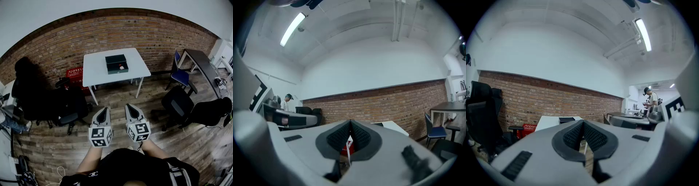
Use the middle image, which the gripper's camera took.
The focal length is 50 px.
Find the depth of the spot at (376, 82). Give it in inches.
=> Roughly 39.2 inches from the viewpoint.
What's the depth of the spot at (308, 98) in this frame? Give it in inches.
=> Close to 63.4 inches.
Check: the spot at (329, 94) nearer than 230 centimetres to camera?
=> yes
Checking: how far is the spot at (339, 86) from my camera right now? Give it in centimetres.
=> Somewhere near 125.5 centimetres.
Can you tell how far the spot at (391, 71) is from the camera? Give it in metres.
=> 0.932 metres or so.
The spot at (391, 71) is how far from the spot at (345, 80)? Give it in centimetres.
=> Close to 101.0 centimetres.
